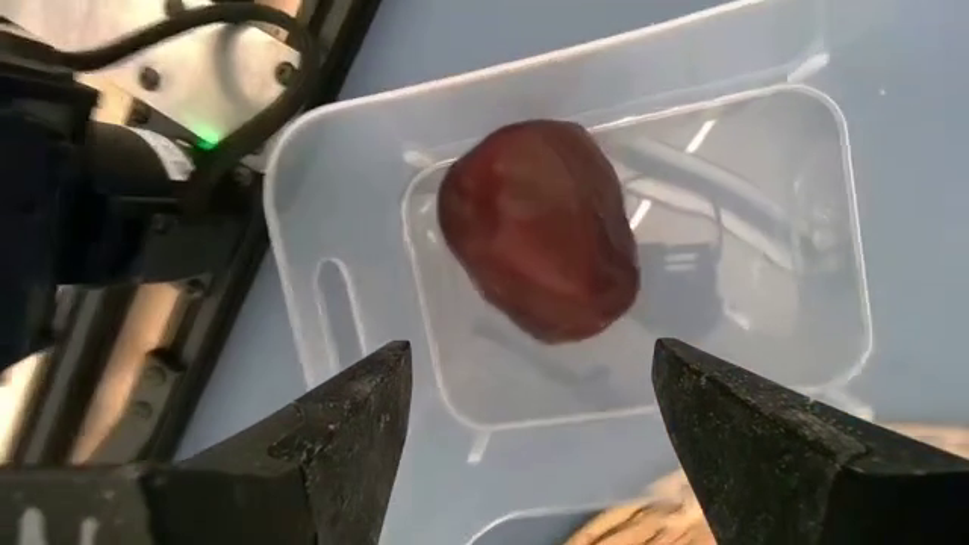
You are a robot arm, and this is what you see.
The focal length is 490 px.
<question>how should u move the fingers to reach the small dark-red fruit (side, height, depth)
(in millimeters) No need to be exact.</question>
<answer>Right 4 millimetres, up 21 millimetres, forward 36 millimetres</answer>
